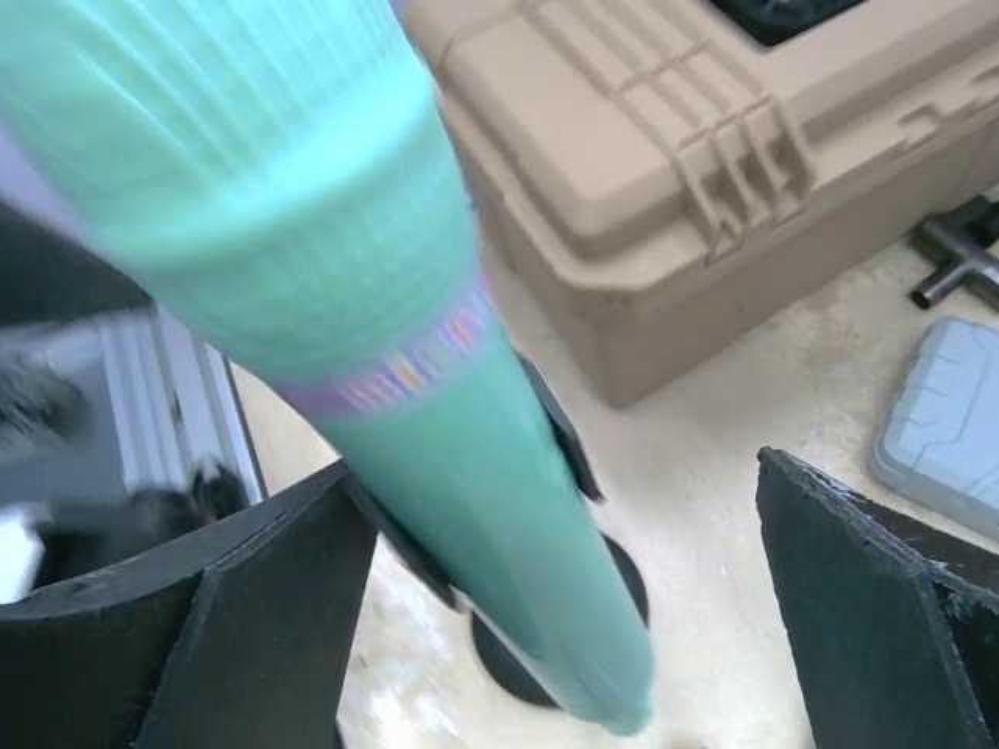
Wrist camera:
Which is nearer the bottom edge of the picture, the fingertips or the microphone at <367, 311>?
The fingertips.

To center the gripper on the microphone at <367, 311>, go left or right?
Left.

